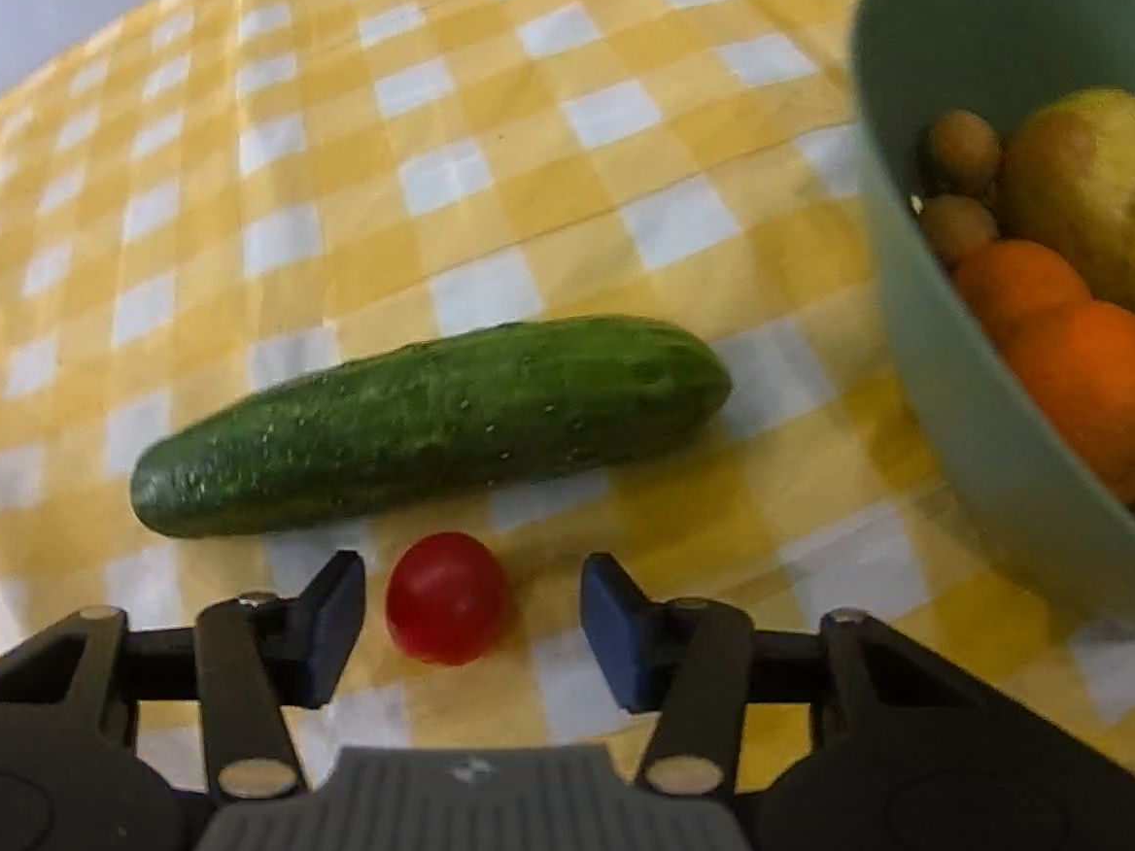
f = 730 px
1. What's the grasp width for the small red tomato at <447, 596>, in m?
0.029
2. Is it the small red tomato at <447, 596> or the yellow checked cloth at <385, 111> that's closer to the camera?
small red tomato
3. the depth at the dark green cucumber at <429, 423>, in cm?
15.8
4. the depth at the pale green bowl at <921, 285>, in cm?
9.5
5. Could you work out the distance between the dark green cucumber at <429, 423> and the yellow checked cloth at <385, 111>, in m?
0.157
